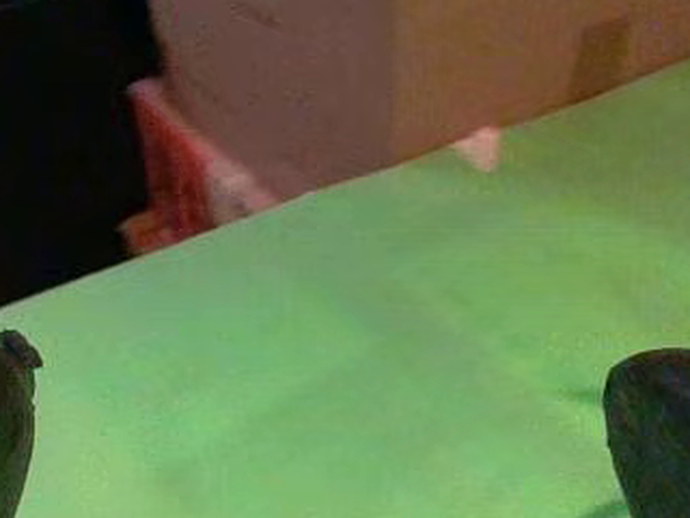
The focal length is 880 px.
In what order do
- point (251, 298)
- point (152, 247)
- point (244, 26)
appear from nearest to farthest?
point (251, 298), point (244, 26), point (152, 247)

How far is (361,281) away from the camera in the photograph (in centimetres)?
46.1

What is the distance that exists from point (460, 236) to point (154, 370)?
18.6 centimetres

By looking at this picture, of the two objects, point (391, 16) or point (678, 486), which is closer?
point (678, 486)

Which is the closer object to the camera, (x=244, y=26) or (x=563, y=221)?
(x=563, y=221)

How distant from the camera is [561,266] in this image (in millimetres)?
470

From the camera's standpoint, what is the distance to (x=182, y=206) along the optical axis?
870 mm

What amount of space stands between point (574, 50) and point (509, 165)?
0.330 feet

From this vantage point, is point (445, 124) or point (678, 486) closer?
point (678, 486)

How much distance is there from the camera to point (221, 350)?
1.374 ft

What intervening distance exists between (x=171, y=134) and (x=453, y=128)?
13.79 inches

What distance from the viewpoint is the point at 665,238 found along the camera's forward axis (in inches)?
19.24

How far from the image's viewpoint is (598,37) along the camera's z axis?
602 millimetres

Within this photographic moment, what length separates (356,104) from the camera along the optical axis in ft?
1.85

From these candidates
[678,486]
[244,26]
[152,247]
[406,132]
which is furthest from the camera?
[152,247]

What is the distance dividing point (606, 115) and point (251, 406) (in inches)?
13.39

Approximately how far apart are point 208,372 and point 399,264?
0.12m

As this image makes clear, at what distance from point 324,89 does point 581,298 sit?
0.766 ft

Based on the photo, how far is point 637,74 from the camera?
2.122 ft

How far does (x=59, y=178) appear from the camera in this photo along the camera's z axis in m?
0.89

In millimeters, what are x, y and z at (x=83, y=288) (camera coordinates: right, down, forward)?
(-141, 16, 460)

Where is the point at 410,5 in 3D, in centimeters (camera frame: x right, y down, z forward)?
(3.5, -13.8, 49.3)

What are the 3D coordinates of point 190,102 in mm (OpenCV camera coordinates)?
(-142, -143, 801)
